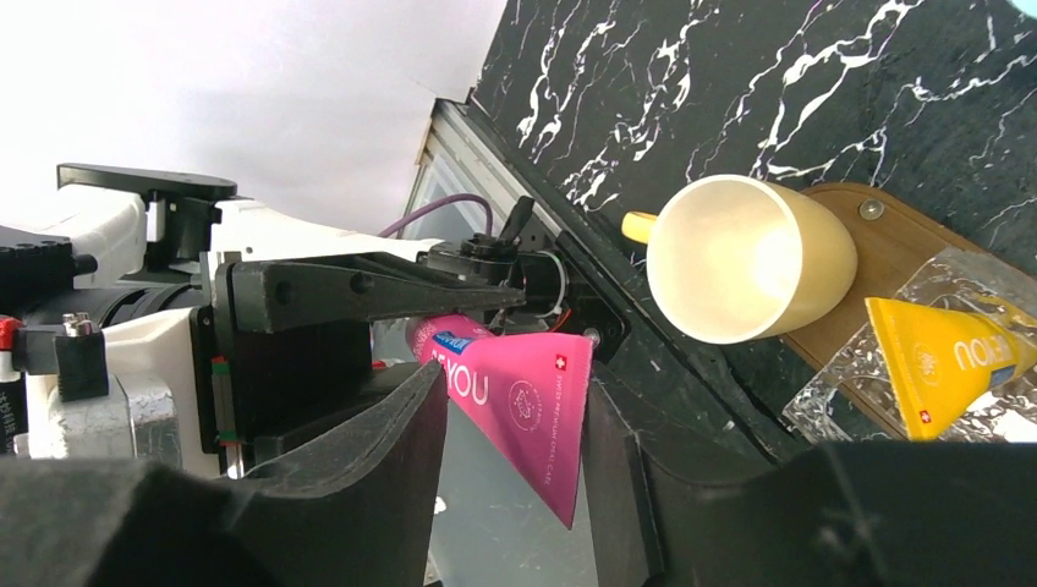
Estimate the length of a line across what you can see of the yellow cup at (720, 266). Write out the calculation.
Physical size: about 9.5 cm
Edges: (653, 298), (833, 215)
Apparent size = sqrt((833 - 653)^2 + (298 - 215)^2) = 198 px
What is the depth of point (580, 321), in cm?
50.4
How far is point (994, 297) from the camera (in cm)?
19.1
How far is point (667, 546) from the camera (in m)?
0.07
